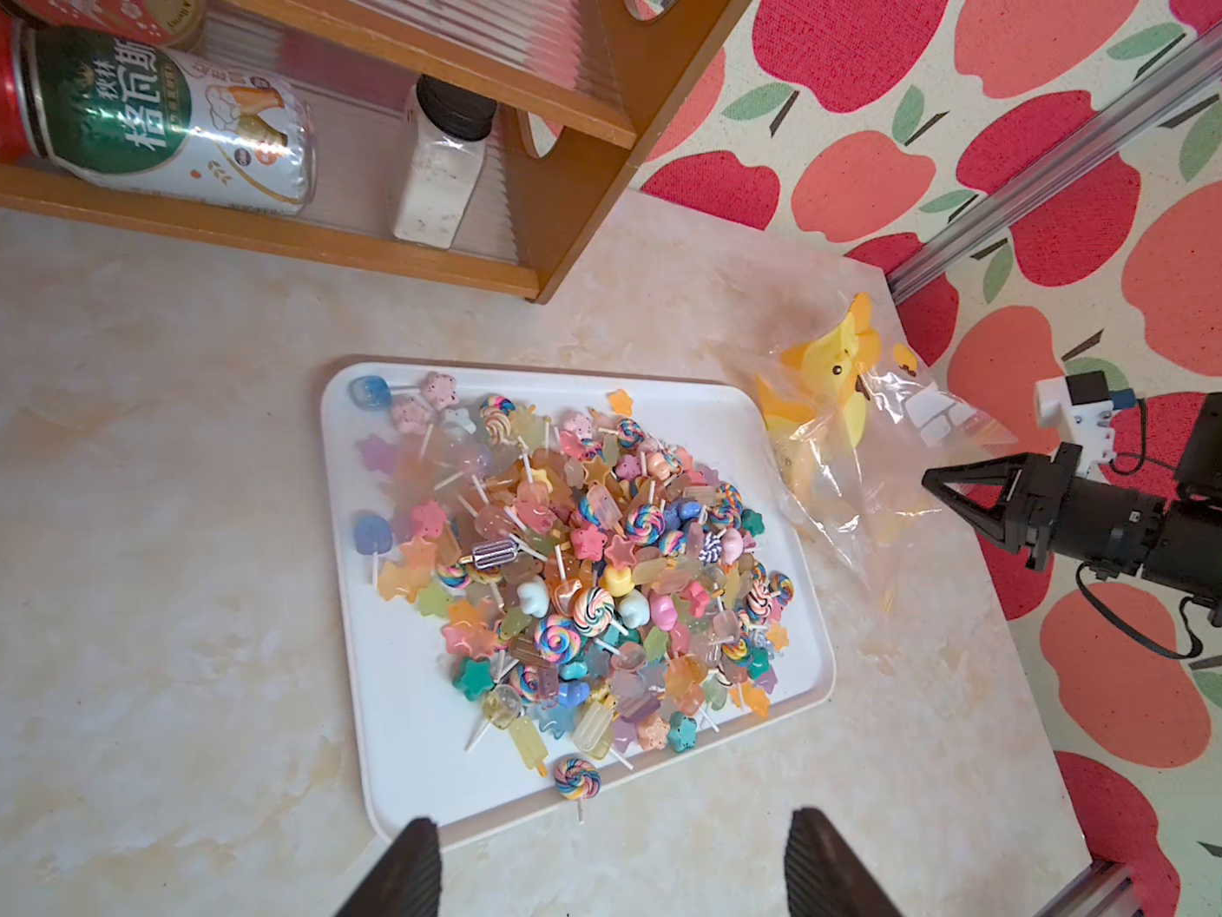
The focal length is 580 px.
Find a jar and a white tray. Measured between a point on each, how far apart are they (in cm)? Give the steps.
Jar: at (450, 117), depth ≈ 31.9 cm
White tray: at (473, 790), depth ≈ 32.9 cm
Offset in the image plane ≈ 35.0 cm
Depth offset = 32.9 - 31.9 = 1.0 cm
Distance = √(offset in the image plane² + depth offset²) = √(35.0² + 1.0²) = 35.0 cm
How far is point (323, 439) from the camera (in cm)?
34.6
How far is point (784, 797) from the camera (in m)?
0.442
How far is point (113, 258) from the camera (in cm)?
32.1
